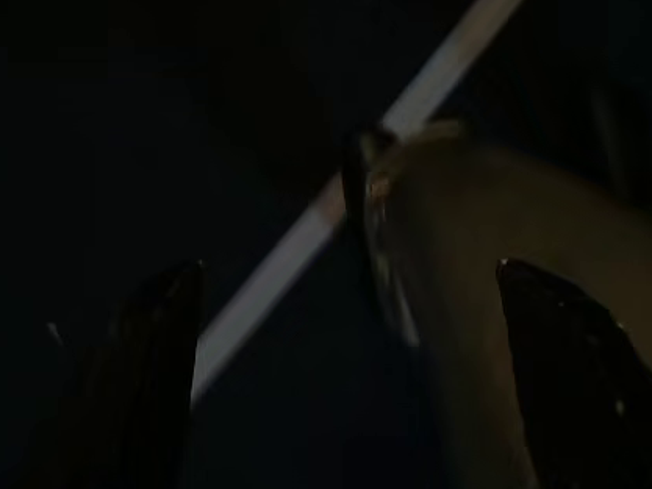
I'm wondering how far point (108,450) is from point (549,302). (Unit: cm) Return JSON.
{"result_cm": 5.9}

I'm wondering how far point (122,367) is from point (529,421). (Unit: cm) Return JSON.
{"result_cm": 5.8}

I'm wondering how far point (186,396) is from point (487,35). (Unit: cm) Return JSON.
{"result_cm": 61.4}

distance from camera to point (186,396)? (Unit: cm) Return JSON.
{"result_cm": 9.4}

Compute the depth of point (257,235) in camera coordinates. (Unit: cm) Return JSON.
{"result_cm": 64.2}

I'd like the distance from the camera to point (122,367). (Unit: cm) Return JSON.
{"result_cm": 7.5}

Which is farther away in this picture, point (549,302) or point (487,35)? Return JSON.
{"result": "point (487,35)"}

